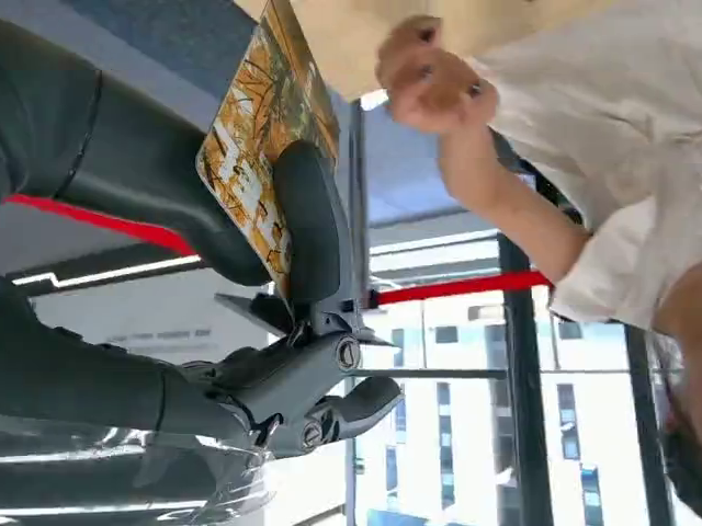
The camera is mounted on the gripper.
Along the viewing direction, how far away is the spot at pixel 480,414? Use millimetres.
approx. 3557 millimetres
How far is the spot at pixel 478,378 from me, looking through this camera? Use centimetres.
approx. 362.8 centimetres
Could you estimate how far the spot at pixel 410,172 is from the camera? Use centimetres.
approx. 279.4 centimetres
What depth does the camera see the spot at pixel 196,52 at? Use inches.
approx. 65.2 inches
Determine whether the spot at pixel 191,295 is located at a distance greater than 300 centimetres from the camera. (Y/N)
Y
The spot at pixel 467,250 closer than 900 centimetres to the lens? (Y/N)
Y
